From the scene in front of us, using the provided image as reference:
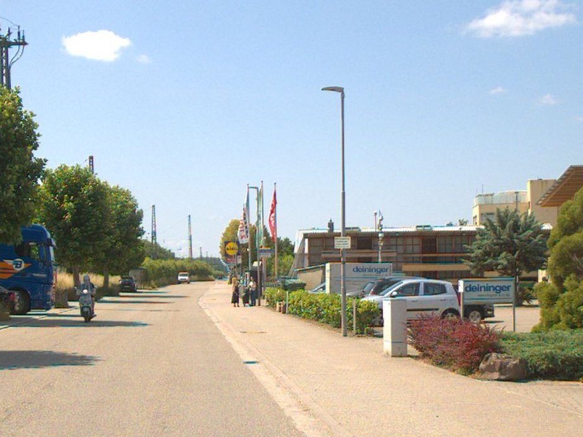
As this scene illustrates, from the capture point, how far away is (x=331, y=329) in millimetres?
30986

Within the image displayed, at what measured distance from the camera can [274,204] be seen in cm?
7621

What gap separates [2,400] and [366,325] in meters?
16.6

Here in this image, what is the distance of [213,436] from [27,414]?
8.87 ft

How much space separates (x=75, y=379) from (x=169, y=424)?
5.21 m

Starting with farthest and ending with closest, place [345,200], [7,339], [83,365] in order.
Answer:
[345,200], [7,339], [83,365]

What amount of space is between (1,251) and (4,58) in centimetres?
1587

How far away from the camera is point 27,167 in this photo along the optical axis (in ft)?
125

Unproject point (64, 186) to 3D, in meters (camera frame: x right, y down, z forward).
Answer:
(-15.66, -2.11, 70.34)

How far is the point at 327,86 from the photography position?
2806 centimetres

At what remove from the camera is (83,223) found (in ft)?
232

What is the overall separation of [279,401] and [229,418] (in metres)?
1.83

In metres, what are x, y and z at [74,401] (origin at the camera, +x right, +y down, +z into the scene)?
(-2.75, 2.20, 12.83)

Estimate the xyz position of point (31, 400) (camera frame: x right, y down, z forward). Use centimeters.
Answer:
(-331, 220, 1288)

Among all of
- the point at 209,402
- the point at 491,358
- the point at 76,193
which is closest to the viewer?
the point at 209,402

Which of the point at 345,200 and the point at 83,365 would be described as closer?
the point at 83,365

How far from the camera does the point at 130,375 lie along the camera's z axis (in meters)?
16.4

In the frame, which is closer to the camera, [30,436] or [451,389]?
[30,436]

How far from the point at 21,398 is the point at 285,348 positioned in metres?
10.2

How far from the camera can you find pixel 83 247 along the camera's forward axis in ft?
230

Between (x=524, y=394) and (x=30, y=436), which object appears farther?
(x=524, y=394)

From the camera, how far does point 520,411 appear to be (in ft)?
38.4

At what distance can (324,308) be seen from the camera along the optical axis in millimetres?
34514
